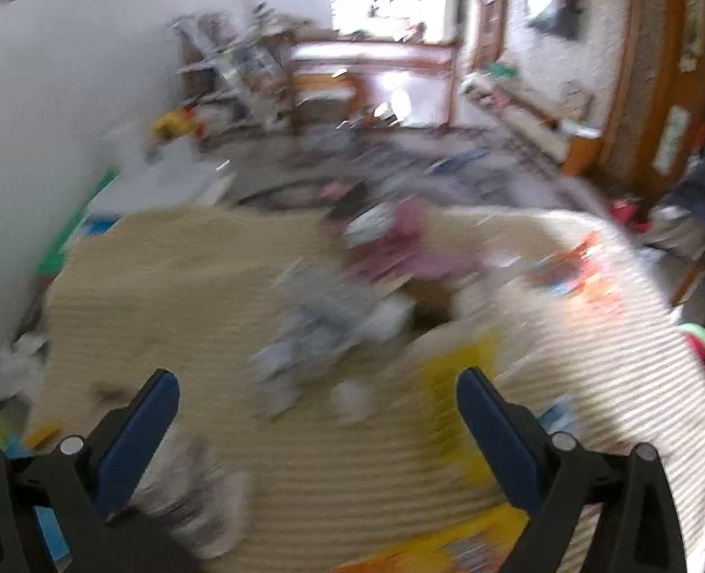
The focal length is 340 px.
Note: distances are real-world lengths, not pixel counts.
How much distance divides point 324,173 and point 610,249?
1.557ft

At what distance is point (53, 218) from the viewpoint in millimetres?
381

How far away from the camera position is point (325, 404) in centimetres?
26.6

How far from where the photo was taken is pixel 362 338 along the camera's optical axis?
0.26 meters

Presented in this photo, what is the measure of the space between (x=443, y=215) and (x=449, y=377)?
0.970 ft

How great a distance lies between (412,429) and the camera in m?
0.25

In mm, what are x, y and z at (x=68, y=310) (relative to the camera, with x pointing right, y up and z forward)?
(-302, -29, 275)

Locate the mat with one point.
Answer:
(188, 304)

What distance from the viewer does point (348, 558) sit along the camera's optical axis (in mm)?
181

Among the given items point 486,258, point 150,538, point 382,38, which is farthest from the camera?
point 382,38

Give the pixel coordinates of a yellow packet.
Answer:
(427, 571)

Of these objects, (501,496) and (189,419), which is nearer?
(501,496)

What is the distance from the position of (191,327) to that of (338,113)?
0.62 metres

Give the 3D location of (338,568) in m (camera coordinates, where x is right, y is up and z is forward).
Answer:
(-0.003, -0.168, 0.153)

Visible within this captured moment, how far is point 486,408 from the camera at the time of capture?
9.0cm

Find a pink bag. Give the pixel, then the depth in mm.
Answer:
(400,254), 347 mm

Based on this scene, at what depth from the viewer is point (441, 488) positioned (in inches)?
8.62

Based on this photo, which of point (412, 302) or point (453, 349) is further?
point (412, 302)

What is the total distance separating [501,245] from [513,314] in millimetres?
114

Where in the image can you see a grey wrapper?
[316,326]

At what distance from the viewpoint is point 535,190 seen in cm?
52.3
